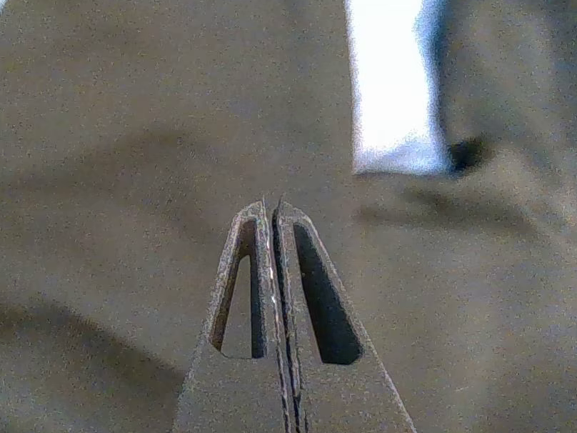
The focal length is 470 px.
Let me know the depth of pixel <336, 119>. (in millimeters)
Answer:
227 mm
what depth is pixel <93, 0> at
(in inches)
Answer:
7.2 in
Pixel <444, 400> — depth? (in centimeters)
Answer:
22.9 cm
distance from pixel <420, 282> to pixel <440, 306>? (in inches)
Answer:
0.6 in
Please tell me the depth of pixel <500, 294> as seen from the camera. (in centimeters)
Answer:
25.6 cm
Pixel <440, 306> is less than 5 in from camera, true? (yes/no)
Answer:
no
